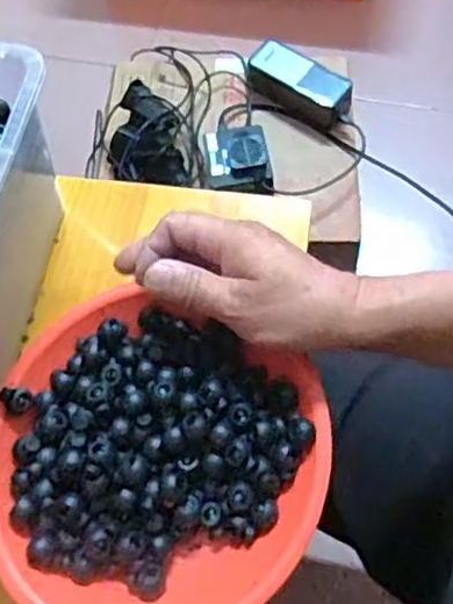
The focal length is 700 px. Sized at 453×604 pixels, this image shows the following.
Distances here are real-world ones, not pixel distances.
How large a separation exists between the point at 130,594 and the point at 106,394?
0.103 metres

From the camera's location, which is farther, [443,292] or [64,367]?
[64,367]

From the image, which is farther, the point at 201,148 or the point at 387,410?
the point at 201,148

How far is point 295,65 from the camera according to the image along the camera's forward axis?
2.693 ft

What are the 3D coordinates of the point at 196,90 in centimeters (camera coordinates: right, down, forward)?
(-3.9, -27.1, 86.9)

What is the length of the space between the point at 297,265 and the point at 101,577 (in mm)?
197

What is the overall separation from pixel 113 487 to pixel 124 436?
2.6cm

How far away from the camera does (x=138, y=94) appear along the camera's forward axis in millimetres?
827

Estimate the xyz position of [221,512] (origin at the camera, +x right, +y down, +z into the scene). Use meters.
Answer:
(-0.001, 0.113, 0.423)

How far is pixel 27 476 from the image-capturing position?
1.405 ft

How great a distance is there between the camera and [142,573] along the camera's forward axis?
0.420m

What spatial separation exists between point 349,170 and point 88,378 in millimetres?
461

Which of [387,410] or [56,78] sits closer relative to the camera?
[387,410]

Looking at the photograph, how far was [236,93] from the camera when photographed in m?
0.864

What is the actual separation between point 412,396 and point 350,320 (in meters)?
0.186

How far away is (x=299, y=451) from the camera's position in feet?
1.396

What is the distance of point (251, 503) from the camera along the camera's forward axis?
1.381 ft

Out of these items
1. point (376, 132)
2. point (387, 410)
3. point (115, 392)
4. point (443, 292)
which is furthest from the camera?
point (376, 132)

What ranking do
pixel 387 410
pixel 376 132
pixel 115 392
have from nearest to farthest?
pixel 115 392 < pixel 387 410 < pixel 376 132

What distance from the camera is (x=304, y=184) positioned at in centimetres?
80.9

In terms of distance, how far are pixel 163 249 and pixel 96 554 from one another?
6.52 inches

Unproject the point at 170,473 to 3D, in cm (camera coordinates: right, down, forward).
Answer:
(-3.0, 9.2, 42.4)

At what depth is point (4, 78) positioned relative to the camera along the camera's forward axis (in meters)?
0.413
